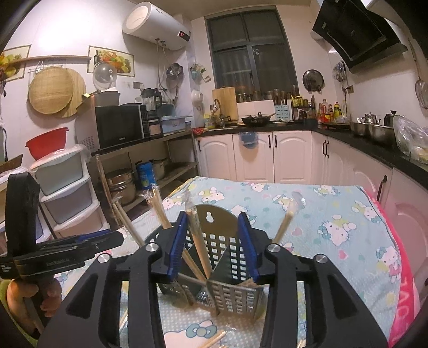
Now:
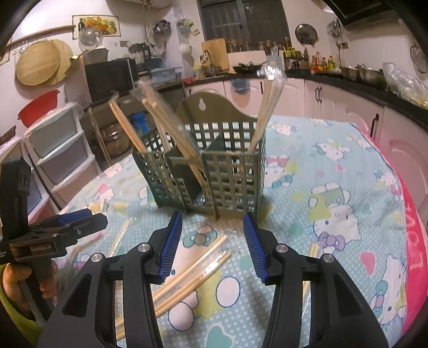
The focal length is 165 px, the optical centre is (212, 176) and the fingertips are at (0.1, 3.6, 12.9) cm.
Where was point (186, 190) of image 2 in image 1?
[189, 289]
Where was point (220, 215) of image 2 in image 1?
[220, 311]
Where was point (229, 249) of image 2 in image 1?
[226, 343]
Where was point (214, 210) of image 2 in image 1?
[215, 309]
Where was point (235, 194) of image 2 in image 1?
[235, 297]
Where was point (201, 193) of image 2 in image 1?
[202, 290]
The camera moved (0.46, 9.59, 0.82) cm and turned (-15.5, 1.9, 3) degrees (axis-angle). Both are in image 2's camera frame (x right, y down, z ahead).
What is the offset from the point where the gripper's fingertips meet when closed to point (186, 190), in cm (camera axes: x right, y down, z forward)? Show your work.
Same point in image 1: (189, 289)
Lens distortion: too large to triangulate
Depth by eye ≈ 22.5 cm
Right of the camera = (x - centre x) * depth / focal length = (186 - 212) * 22.5 / 165 = -3.5 cm
Down from the camera = (y - centre y) * depth / focal length = (190 - 176) * 22.5 / 165 = 1.9 cm
Offset = (right, down, depth) - fingertips = (-3.5, 1.9, 22.5) - (0.1, 3.6, 12.9) = (-3.6, -1.7, 9.6) cm
Would closing now pinch that exact spot? no
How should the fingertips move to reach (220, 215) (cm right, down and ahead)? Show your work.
Same point in image 1: (220, 311)
Lens distortion: too large to triangulate
Depth by eye ≈ 23.2 cm
Right of the camera = (x - centre x) * depth / focal length = (220 - 212) * 23.2 / 165 = 1.1 cm
Down from the camera = (y - centre y) * depth / focal length = (215 - 176) * 23.2 / 165 = 5.5 cm
Offset = (right, down, depth) - fingertips = (1.1, 5.5, 23.2) - (0.1, 3.6, 12.9) = (1.0, 1.9, 10.3) cm
Would closing now pinch that exact spot? no
